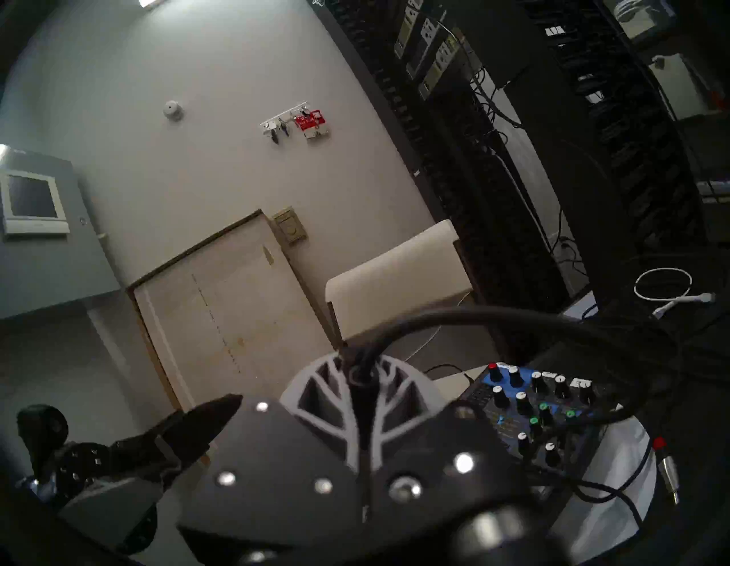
> in the picture how much farther away pixel (186, 147) is than pixel (285, 433)
[cm] Use a full sentence.
The distance from the camera to pixel (186, 147) minus the distance to pixel (285, 433) comes out to 96.0 centimetres.
> how about pixel (153, 48), is it farther than 45 centimetres from the camera
Write 1 for yes and 0 for no.
1
> Tell me how far into the scene pixel (485, 22) sits, measured from the camera. [cm] Use a full sentence.
Looking through the camera, pixel (485, 22) is about 40.5 centimetres away.
> What's the distance to pixel (499, 149) from the camera position, in cm? Use a full sentence.
Pixel (499, 149) appears at a camera distance of 105.7 centimetres.
> Estimate depth: pixel (377, 274). [cm] Use a full sentence.
The depth of pixel (377, 274) is 88.1 centimetres.
> Say the depth of pixel (310, 211). [cm] Use a full sentence.
The distance between the lens and pixel (310, 211) is 110.7 centimetres.
> distance pixel (153, 48) and pixel (186, 147)
[cm] Use a full sentence.
Pixel (153, 48) and pixel (186, 147) sit about 57.4 centimetres from each other.
> I'd like to know the distance between pixel (310, 211) and pixel (485, 22). [cm] Use a full sentence.
As the crow flies, pixel (310, 211) to pixel (485, 22) is 84.2 centimetres.
